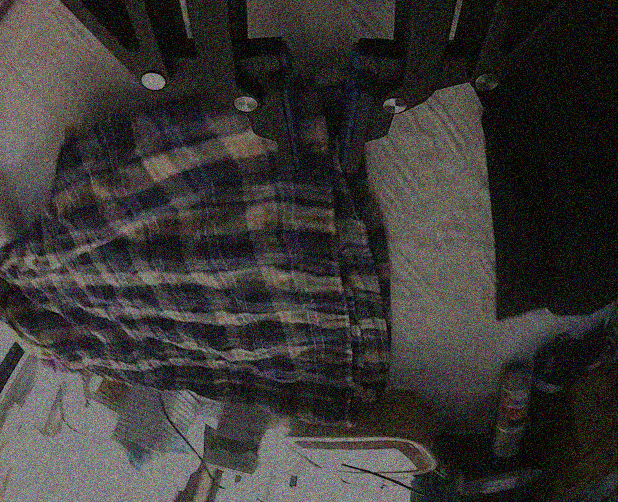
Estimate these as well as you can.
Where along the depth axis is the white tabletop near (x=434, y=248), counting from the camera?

Around 6.1 inches.

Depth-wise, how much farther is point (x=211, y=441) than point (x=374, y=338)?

Around 2.9 inches, I think.

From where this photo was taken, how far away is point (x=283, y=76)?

Looks like 2.7 inches.

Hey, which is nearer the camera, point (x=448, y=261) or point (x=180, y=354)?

The nearer one is point (x=448, y=261).

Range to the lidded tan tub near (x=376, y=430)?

I'd estimate 8.9 inches.

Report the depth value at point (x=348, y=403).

Around 9.4 inches.

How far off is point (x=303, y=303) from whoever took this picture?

7.4 inches, roughly.

